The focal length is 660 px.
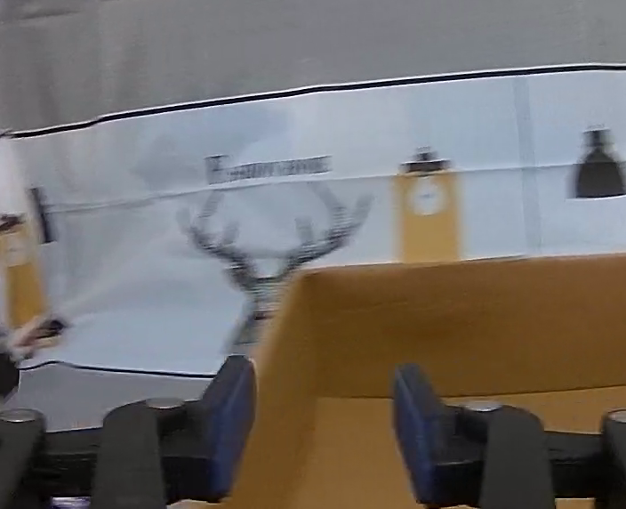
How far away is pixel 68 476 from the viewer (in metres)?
0.086

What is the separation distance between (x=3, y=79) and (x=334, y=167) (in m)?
0.370

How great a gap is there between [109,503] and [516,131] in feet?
1.909

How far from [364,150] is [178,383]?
275mm

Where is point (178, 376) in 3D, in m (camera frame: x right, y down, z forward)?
(-0.113, 0.103, 0.545)

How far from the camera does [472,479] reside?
9.0 cm

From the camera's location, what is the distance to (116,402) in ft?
1.697

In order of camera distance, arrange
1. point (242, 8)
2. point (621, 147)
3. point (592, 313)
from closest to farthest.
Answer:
point (592, 313)
point (621, 147)
point (242, 8)

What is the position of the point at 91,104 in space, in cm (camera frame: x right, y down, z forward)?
(-23.6, -15.7, 66.6)

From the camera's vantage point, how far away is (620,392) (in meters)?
0.408

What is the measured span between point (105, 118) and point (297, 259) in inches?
9.91

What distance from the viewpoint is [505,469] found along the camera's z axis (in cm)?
7.9

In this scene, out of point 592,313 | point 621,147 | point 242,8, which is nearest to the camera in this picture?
point 592,313

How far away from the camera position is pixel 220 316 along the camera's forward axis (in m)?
0.624

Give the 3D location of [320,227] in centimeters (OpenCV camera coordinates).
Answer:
(0.7, -2.6, 63.5)

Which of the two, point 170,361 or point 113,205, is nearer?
point 170,361

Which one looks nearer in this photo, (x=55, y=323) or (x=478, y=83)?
(x=478, y=83)

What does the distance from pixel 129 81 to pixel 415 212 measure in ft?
1.053

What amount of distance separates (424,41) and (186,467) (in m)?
0.574

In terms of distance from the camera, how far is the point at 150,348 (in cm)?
59.4

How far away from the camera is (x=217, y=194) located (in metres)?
0.657

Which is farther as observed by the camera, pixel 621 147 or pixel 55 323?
pixel 55 323

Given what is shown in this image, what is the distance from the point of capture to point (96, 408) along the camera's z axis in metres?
0.511
